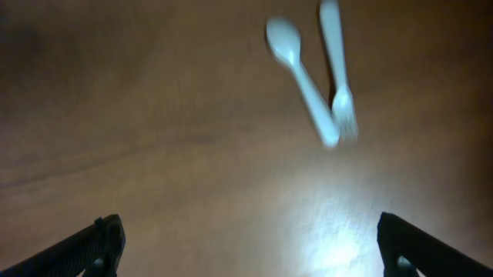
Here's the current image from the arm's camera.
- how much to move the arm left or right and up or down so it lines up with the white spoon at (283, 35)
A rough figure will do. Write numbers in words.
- Right two inches / up two inches.
